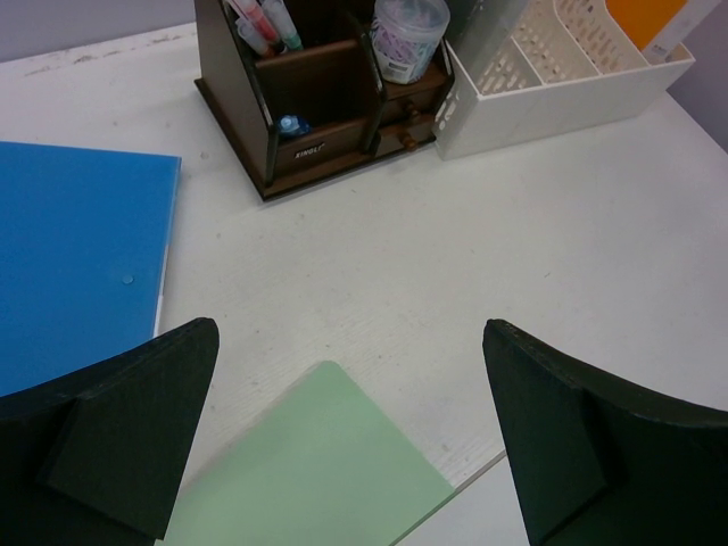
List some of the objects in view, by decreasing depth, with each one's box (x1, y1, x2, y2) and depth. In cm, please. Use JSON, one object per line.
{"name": "white plastic basket", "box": [435, 0, 694, 159], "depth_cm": 57.2}
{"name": "dark wooden desk organizer", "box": [196, 0, 454, 200], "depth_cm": 38.7}
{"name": "clear plastic jar", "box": [371, 0, 450, 84], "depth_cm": 33.8}
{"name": "blue folder", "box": [0, 142, 181, 396], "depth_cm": 33.6}
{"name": "small blue object", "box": [279, 115, 312, 138], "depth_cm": 33.2}
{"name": "green mat", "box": [157, 363, 454, 546], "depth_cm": 32.1}
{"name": "white glue tube", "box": [237, 17, 275, 58], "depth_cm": 30.1}

